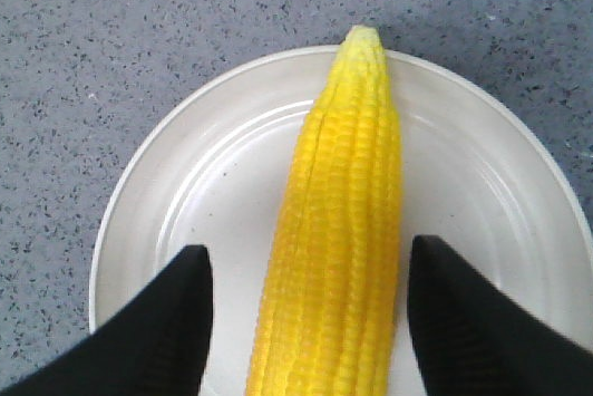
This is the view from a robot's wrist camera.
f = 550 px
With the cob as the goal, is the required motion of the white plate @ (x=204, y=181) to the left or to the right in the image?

right

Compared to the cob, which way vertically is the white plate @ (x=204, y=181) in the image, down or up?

up

